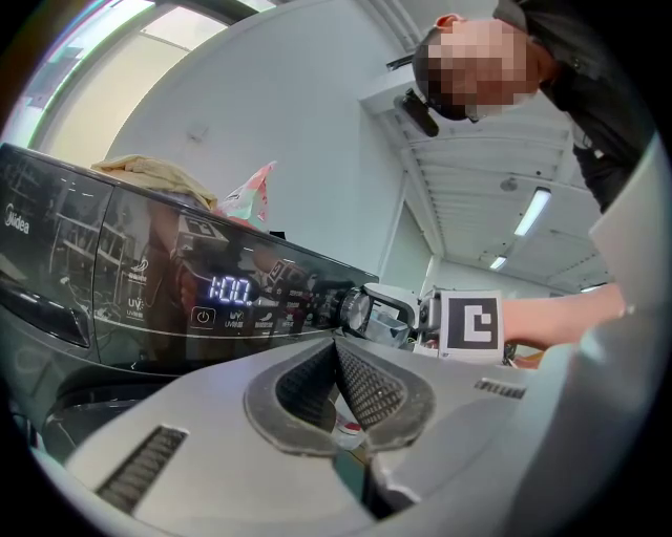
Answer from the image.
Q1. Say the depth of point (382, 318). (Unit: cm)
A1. Roughly 166.3 cm

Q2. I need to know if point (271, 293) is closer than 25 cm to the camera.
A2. Yes

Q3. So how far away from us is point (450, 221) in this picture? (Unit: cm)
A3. Roughly 289.9 cm

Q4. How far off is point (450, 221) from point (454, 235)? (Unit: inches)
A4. Roughly 27.3 in

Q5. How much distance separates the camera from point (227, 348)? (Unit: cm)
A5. Roughly 11.4 cm

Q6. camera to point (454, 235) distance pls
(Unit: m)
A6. Roughly 3.363 m

